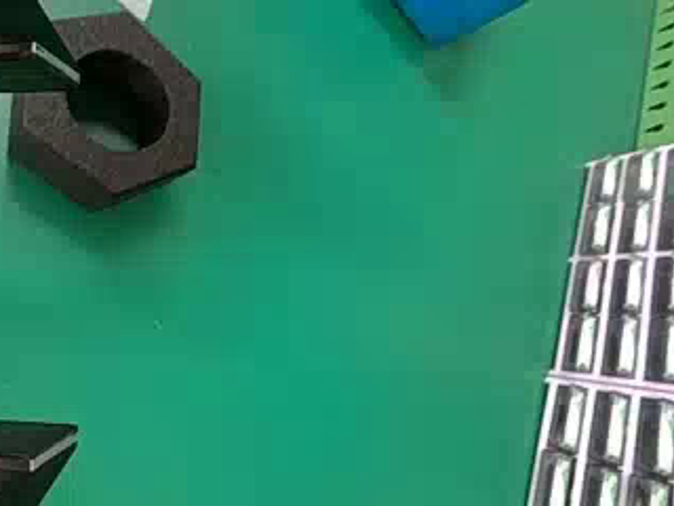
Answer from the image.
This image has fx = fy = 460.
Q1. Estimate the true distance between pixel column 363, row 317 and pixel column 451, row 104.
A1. Looks like 25.6 cm.

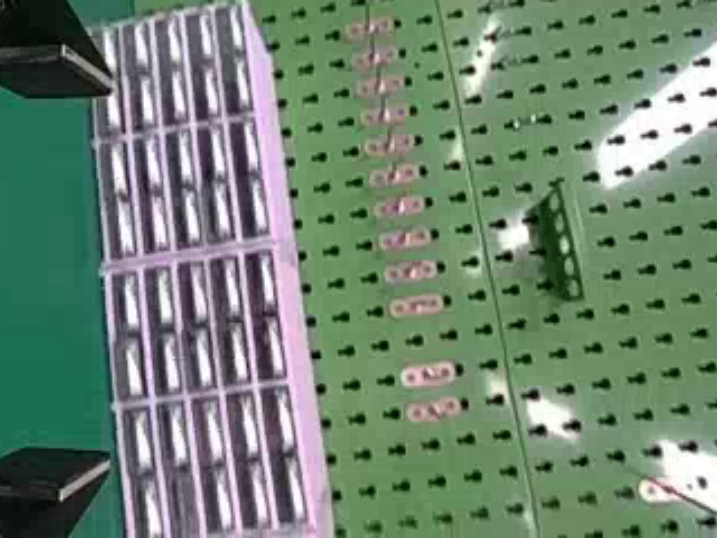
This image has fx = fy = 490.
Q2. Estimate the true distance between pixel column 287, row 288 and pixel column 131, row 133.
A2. Looks like 28.6 cm.

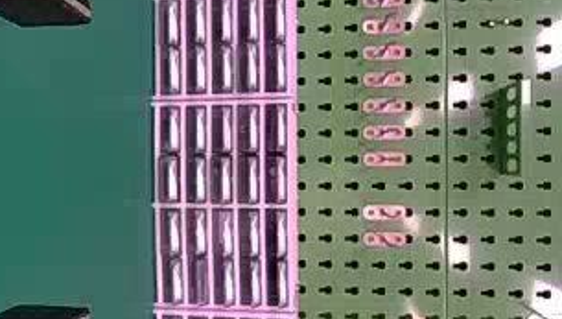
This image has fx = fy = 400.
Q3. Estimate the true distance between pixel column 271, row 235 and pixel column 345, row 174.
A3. Looks like 21.4 cm.

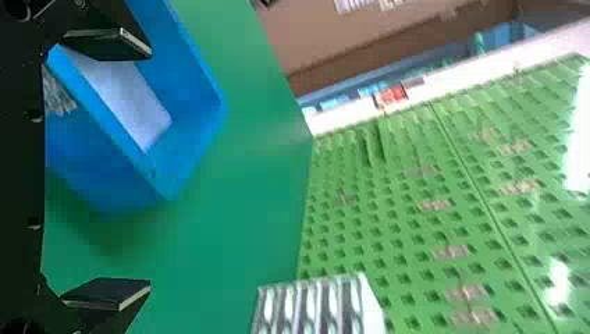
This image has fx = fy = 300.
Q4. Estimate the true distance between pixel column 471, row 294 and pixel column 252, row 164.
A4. Looks like 55.3 cm.

